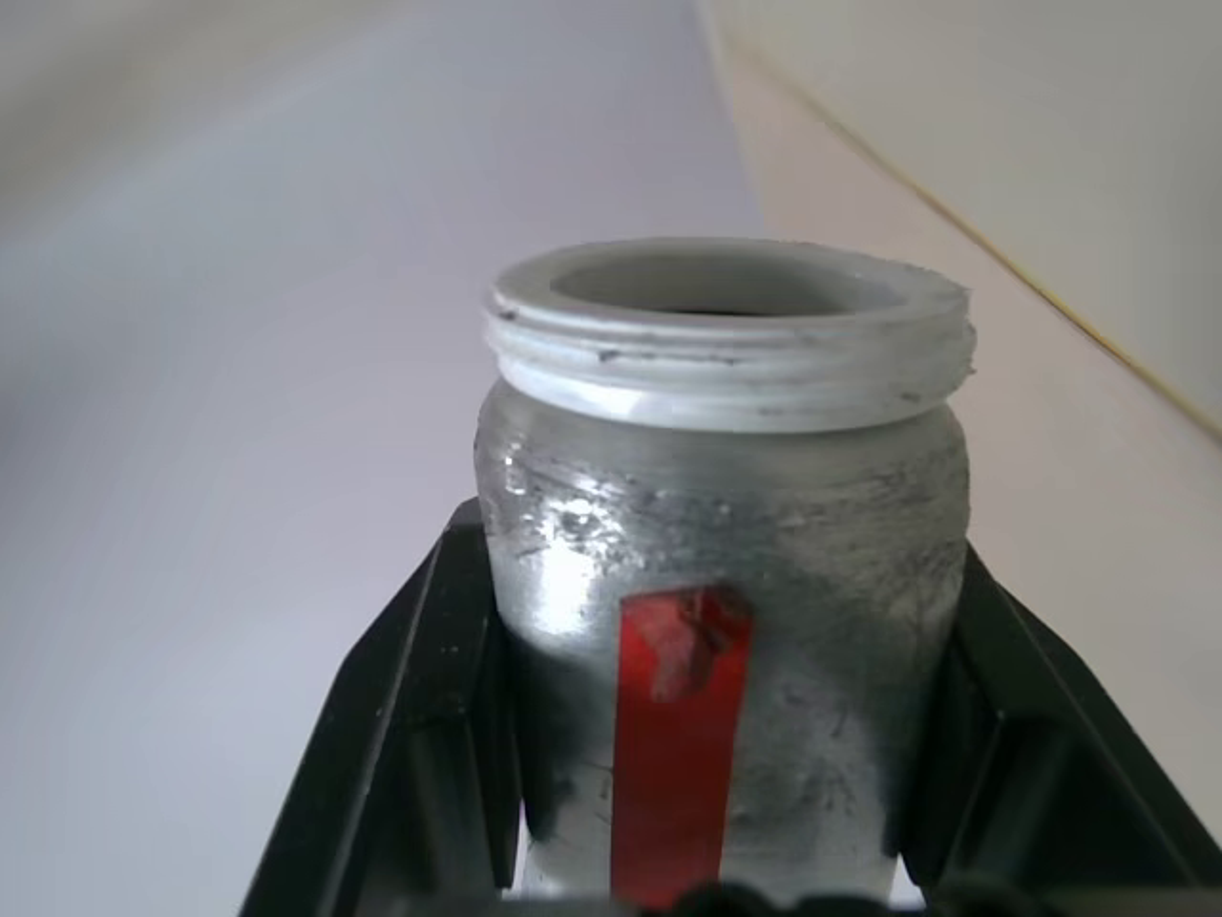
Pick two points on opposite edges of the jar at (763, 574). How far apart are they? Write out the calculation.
True size: about 4.0 cm
Endpoints: (492, 564), (960, 582)
Apparent size = sqrt((960 - 492)^2 + (582 - 564)^2) = 468 px
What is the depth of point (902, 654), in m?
0.06
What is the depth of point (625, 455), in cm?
5.7
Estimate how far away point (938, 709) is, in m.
0.07
